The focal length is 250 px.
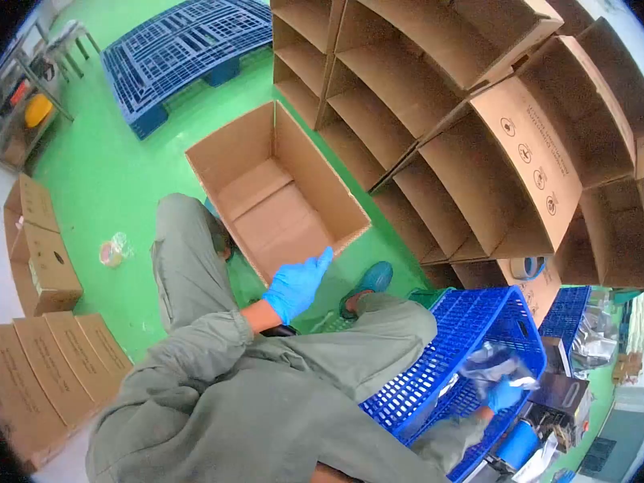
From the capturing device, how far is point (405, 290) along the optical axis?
1.02 metres

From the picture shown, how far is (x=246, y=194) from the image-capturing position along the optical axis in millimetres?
745

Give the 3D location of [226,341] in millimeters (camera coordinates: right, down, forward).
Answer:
(-149, 154, 341)

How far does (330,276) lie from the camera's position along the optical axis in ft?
3.07

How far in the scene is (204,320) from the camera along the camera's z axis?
0.35 meters

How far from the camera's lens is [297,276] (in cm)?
43.4

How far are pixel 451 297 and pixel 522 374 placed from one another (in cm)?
37.3

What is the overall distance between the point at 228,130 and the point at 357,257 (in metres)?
0.68

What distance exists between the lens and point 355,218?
0.78 metres

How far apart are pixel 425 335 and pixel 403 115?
0.54m

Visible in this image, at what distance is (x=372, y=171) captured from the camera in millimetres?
916

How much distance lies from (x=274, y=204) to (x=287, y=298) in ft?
1.36

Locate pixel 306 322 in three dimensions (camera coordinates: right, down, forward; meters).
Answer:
(-0.060, 0.313, 0.927)

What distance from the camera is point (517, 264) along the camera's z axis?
22.04 inches

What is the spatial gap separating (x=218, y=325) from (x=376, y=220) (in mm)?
792

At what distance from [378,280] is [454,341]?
1.402 ft

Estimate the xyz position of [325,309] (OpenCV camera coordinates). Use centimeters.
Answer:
(1.4, 26.5, 94.3)

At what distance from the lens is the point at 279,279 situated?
0.44 meters
